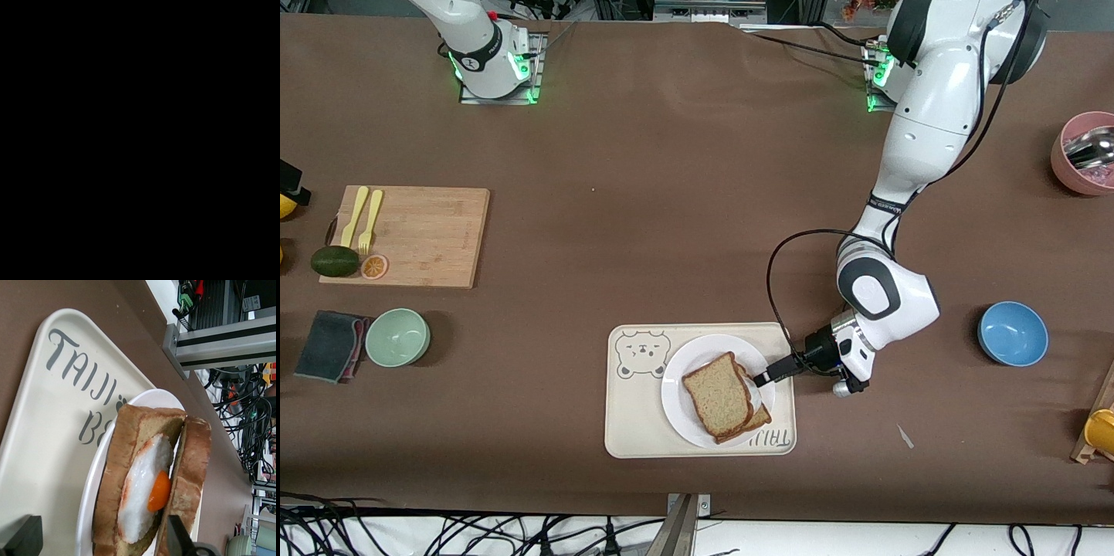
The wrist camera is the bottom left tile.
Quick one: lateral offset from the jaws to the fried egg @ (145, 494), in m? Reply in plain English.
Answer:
Estimate: 0.029 m right.
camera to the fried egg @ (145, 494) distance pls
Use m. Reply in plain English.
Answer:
About 0.175 m.
